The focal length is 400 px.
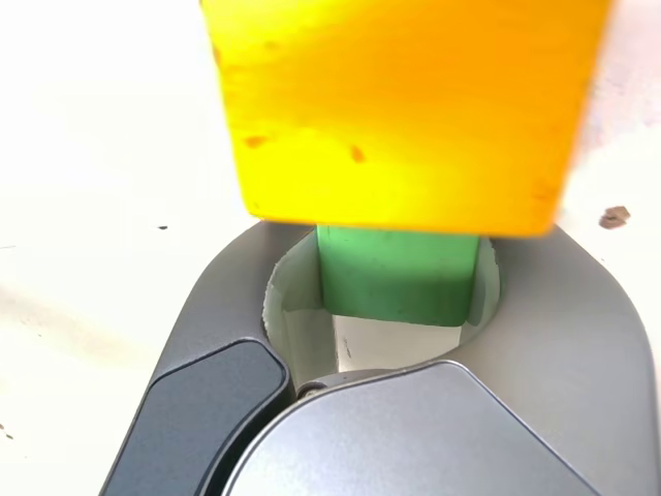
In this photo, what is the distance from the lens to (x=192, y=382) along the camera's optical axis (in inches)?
2.70

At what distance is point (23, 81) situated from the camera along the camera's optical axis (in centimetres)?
14.8

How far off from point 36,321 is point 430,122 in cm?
26.8

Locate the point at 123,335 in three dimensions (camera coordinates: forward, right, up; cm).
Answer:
(22.0, -11.2, -4.8)

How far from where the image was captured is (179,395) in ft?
0.220

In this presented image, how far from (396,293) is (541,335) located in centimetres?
3.8

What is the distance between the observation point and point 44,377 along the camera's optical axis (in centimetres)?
26.9

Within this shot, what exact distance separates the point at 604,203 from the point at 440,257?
6.7cm

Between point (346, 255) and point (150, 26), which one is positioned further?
point (150, 26)

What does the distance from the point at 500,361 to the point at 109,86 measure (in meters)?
0.149

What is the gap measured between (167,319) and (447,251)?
0.159 m

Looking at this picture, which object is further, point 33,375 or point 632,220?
point 33,375

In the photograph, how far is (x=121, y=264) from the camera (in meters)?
0.189

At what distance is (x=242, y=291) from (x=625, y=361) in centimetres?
6.8

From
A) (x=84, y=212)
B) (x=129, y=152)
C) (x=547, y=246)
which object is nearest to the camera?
(x=547, y=246)

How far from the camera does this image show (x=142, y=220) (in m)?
0.171

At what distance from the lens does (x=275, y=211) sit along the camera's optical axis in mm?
56

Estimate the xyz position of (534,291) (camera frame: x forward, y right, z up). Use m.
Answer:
(0.074, 0.038, -0.008)

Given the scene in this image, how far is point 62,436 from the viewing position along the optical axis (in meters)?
0.316

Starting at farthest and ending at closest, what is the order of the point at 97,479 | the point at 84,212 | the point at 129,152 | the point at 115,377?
the point at 97,479
the point at 115,377
the point at 84,212
the point at 129,152

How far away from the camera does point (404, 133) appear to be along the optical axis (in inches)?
1.81

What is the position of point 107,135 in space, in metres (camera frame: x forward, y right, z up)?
(0.152, -0.083, 0.043)
